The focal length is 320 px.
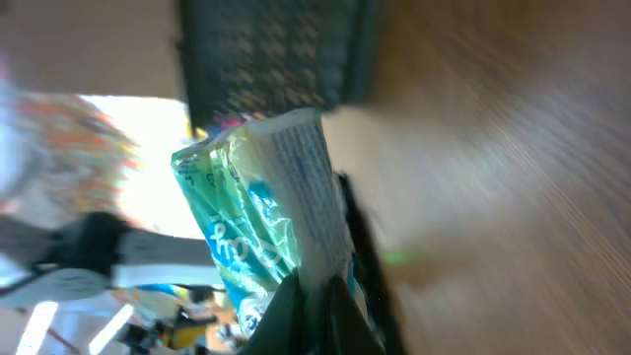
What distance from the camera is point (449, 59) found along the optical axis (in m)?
0.29

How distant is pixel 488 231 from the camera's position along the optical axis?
248 mm

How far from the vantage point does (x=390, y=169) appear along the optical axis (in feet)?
1.33

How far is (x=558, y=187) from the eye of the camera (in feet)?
0.63

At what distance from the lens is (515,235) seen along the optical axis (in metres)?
0.22

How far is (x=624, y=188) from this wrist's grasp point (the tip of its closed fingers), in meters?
0.17

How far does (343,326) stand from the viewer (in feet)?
0.21

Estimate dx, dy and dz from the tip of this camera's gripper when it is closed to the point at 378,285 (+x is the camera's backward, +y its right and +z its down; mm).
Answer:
(-356, 93, 119)

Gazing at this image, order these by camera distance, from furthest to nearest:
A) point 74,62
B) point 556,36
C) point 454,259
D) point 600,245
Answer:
point 74,62 > point 454,259 > point 556,36 > point 600,245

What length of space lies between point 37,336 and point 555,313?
3.65 meters

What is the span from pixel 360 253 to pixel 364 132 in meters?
0.19

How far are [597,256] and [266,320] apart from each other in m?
0.20

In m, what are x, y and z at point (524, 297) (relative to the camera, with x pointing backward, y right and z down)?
(-0.217, 0.145, 0.083)

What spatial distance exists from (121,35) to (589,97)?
800 millimetres

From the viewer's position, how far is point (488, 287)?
0.25 meters

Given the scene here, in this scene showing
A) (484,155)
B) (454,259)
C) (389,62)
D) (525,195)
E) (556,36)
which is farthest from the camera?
(389,62)

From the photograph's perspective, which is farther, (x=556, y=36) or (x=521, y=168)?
(x=521, y=168)

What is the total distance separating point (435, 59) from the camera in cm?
31.1

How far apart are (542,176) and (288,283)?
0.643 ft

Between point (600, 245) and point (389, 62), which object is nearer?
point (600, 245)

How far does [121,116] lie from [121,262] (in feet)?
7.74

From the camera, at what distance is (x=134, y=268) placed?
0.40 m

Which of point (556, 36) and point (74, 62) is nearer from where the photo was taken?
point (556, 36)

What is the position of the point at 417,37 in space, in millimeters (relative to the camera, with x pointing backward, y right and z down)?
(-338, 111, -147)

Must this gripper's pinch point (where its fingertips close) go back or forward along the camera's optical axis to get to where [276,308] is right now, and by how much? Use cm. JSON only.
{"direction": "back", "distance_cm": 2.3}

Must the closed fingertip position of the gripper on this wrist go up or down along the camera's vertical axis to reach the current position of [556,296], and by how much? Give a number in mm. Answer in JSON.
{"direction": "down", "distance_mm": 39}

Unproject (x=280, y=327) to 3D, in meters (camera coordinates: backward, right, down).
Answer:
(-0.064, -0.006, 0.030)
